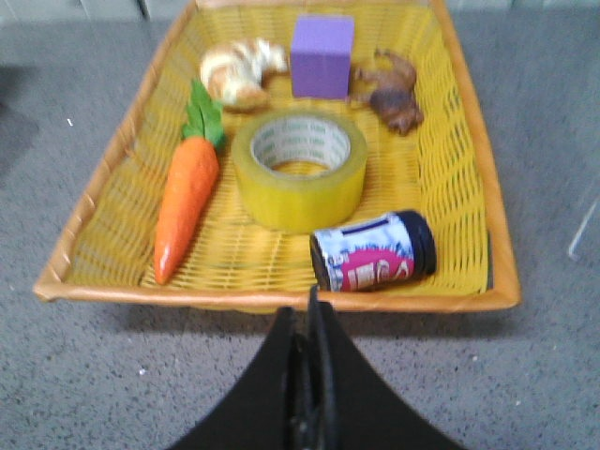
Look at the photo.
Input: Which side of the fingers is the tape on, and how far over? [inches] Answer in JSON. Use signs: + is right.
Output: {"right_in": -0.4}
Input: What left-right shift would put the TCP in line with the toy carrot? [inches] Answer in JSON. Count right as positive.
Output: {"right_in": -3.6}
Input: Forward distance along the tool axis, fingertips to the toy carrot? [inches] Answer in JSON.
Output: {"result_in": 10.6}
Input: Camera view: the yellow basket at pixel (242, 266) left or right of the gripper? Answer in JSON.
Output: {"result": "left"}
Input: What is the depth gap between the gripper fingertips and the yellow basket, along the approach direction only? [inches] Answer in JSON.
Output: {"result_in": 8.7}
Input: How far ahead of the fingertips, along the approach axis, is the tape? [inches] Answer in JSON.
Output: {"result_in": 9.0}
